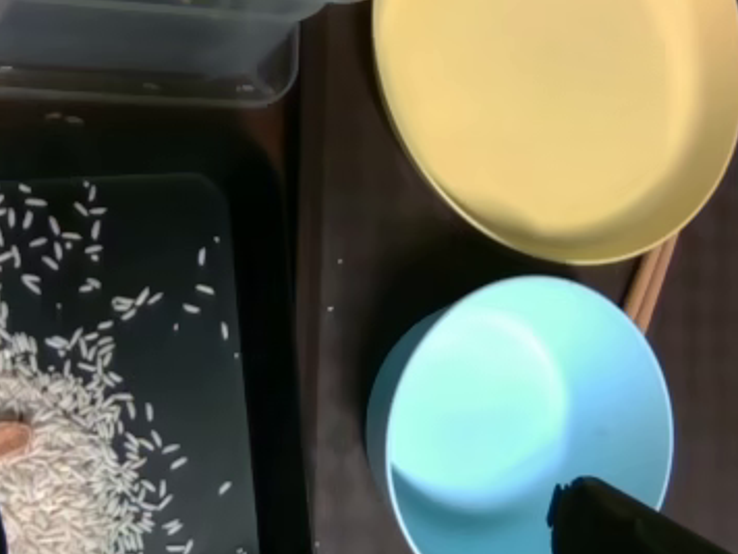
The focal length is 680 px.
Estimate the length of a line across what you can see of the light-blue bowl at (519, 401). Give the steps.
Actual size ≈ 11.9 cm
Edge pixels: (411, 544), (630, 320)
Size in the image = √((630 - 411)² + (544 - 320)²) = 313 px
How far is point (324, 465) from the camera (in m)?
0.268
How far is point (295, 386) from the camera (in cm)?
23.6
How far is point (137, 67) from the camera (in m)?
0.243
